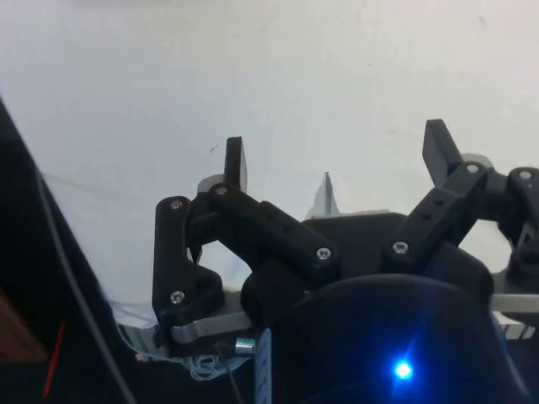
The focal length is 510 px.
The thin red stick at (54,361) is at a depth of 171.0cm.
